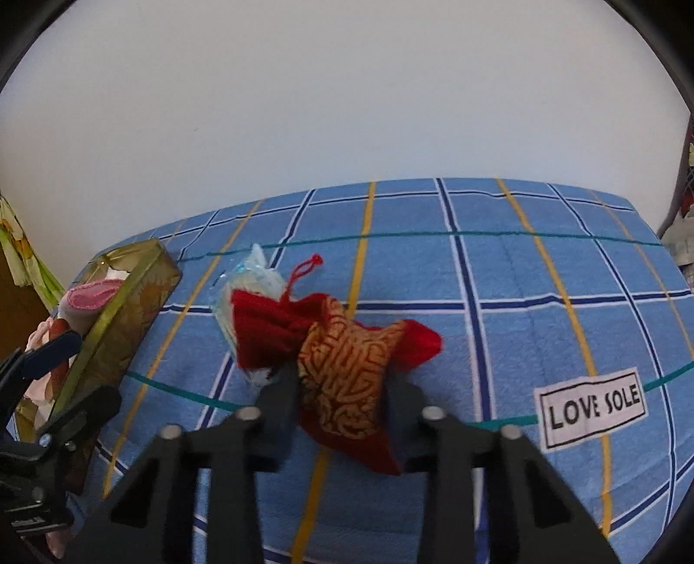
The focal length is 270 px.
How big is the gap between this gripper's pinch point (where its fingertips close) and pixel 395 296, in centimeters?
8.5

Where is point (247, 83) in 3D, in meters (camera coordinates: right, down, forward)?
(-0.116, -0.273, 0.240)

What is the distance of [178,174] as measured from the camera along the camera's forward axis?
34.6 cm

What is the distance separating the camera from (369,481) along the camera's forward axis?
0.115 meters

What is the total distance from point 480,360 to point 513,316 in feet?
0.154

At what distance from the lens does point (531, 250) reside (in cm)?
19.8

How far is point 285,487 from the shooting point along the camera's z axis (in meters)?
0.117

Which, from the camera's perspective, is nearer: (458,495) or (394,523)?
(458,495)

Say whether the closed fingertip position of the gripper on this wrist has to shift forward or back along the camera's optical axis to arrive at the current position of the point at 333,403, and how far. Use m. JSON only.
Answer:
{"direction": "back", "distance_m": 0.029}

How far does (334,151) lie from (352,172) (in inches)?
1.56

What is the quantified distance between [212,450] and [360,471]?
0.285ft

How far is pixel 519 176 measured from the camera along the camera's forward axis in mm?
275

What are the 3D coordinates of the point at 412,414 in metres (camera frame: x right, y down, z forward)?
(0.023, 0.036, 0.079)

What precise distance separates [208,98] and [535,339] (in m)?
0.450

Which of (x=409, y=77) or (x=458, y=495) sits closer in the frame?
(x=458, y=495)

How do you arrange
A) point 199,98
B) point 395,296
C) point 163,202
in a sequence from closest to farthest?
point 395,296 → point 199,98 → point 163,202

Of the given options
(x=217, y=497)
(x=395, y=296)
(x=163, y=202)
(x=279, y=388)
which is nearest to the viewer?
(x=217, y=497)

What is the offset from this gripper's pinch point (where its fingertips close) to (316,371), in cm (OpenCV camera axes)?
(-1.0, -0.9, -2.8)

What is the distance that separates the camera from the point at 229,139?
0.306m

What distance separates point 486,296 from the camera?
17.8cm

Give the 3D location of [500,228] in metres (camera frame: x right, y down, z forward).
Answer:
(0.156, -0.071, 0.222)

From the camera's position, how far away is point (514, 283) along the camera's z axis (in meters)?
0.181

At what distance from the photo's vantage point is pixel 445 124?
0.253 m

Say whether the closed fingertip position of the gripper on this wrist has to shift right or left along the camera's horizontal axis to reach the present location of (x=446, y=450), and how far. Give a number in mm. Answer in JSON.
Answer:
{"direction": "right", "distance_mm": 28}

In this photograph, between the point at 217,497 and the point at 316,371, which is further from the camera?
the point at 316,371

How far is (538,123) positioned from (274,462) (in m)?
0.402

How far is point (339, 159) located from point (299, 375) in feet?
1.008
